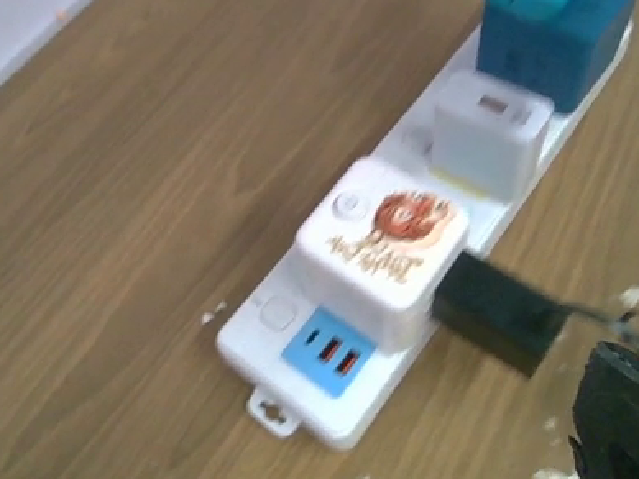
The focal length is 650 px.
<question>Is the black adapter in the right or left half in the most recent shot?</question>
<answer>right</answer>
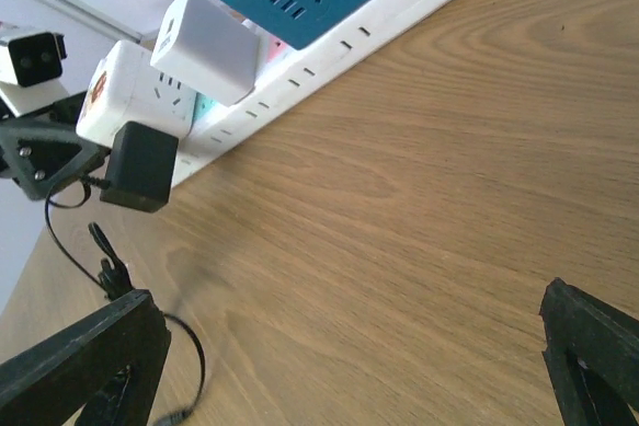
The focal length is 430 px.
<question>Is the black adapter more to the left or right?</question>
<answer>left</answer>
